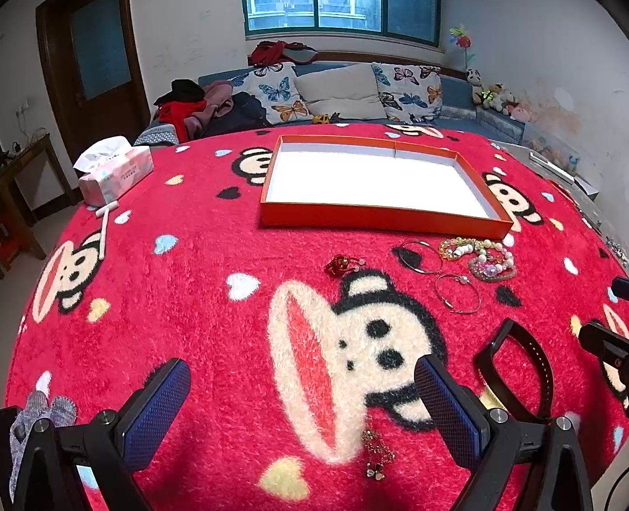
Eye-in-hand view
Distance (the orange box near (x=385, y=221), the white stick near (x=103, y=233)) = 36 centimetres.
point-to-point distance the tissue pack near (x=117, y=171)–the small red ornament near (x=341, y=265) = 38 centimetres.
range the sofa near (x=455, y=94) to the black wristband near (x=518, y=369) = 248 centimetres.
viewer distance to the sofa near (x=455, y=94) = 182 centimetres.
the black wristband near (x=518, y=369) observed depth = 17 centimetres.
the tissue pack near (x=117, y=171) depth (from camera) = 33 centimetres.
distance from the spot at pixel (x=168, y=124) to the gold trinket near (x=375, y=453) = 151 centimetres.
